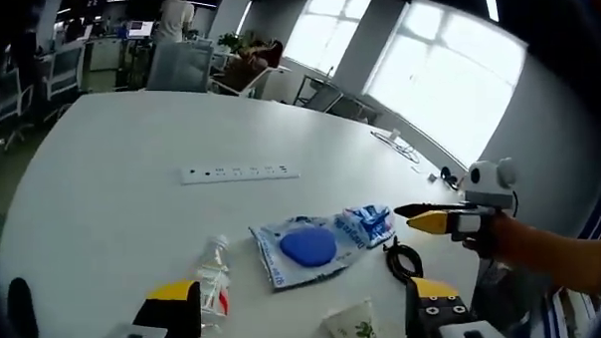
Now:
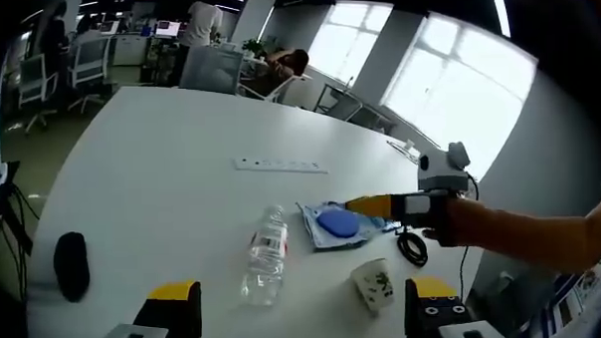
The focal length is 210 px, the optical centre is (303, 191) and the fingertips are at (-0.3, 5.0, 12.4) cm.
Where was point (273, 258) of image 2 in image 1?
[207, 316]
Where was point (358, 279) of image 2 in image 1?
[334, 330]
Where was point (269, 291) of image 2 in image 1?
out of view
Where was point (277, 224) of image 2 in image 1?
[212, 270]
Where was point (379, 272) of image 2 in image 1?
[360, 322]
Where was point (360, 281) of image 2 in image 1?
[336, 333]
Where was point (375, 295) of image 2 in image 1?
out of view
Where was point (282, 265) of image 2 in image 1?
[221, 325]
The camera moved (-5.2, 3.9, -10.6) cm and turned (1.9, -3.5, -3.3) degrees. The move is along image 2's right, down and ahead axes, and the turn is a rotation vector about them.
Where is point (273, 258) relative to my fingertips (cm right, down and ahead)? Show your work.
Same point in image 1: (207, 316)
Lens distortion: too large to triangulate
Depth by eye: about 27.1 cm
Right of the camera: about -4.0 cm
Down from the camera: about 9.1 cm
Offset = (right, down, depth) - fingertips = (-4.0, 9.1, 27.1) - (-0.3, 5.0, 12.4) = (-3.7, 4.1, 14.7) cm
Would closing now pinch that exact spot? no
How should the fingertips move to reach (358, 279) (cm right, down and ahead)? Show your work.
Same point in image 1: (334, 330)
Lens distortion: too large to triangulate
Depth by eye: about 32.8 cm
Right of the camera: about 9.5 cm
Down from the camera: about 15.1 cm
Offset = (right, down, depth) - fingertips = (9.5, 15.1, 32.8) - (-0.3, 5.0, 12.4) = (9.8, 10.1, 20.4) cm
Would closing now pinch that exact spot? no
